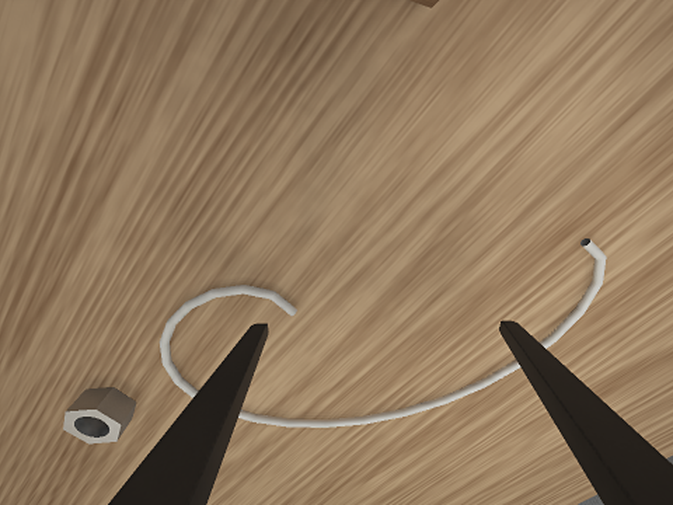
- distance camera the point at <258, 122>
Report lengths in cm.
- Roughly 11.5 centimeters from the viewpoint.
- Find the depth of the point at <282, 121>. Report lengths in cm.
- The point at <282, 121> sits about 11.4 centimeters away.
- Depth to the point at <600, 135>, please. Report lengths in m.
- The point at <600, 135> sits about 0.111 meters away.
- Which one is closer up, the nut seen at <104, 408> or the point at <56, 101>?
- The nearer one is the point at <56, 101>.
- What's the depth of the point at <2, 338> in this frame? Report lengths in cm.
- Roughly 16.3 centimeters.
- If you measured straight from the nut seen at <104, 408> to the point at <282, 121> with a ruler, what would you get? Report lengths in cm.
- Roughly 16.8 centimeters in a straight line.
